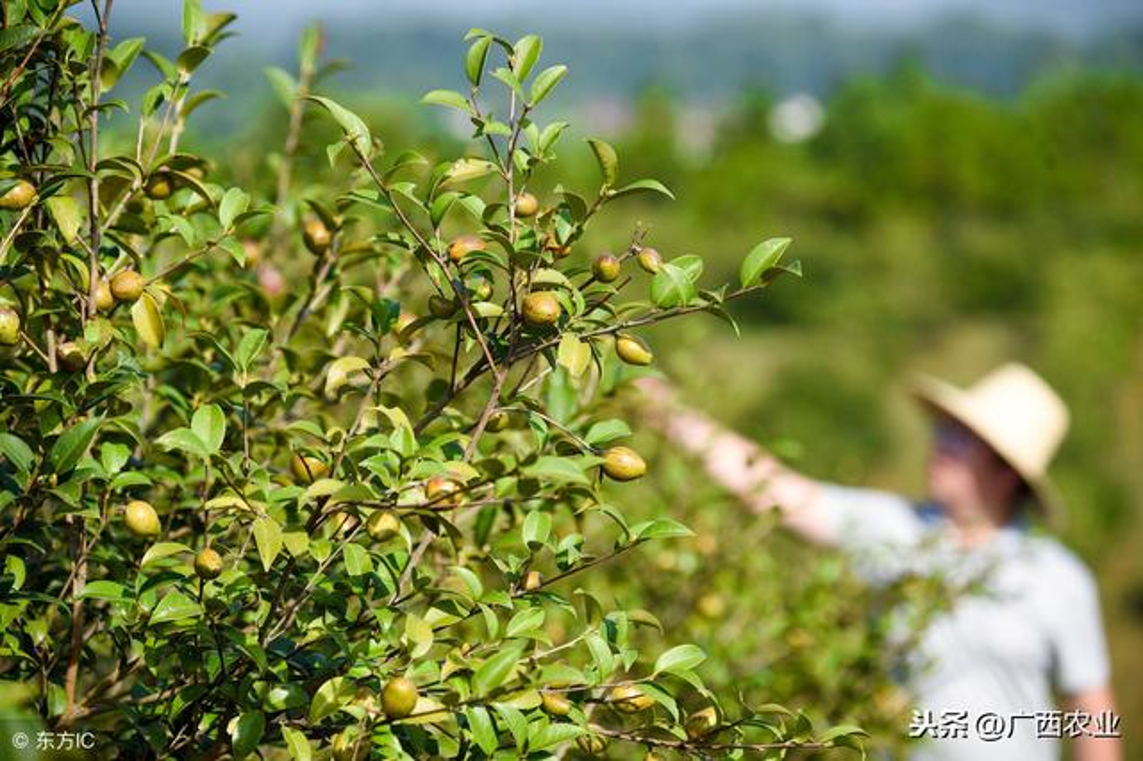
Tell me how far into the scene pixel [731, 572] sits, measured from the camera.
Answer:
Somewhere near 254.4 cm.
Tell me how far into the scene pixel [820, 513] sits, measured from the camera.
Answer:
Somewhere near 286.8 cm.
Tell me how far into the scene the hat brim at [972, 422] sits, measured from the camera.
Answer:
Somewhere near 294.4 cm.
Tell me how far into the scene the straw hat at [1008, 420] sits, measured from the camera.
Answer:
Somewhere near 297.4 cm.
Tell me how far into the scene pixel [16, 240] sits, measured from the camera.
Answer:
Somewhere near 166.6 cm.
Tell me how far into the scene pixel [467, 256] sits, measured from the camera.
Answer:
Somewhere near 165.7 cm.
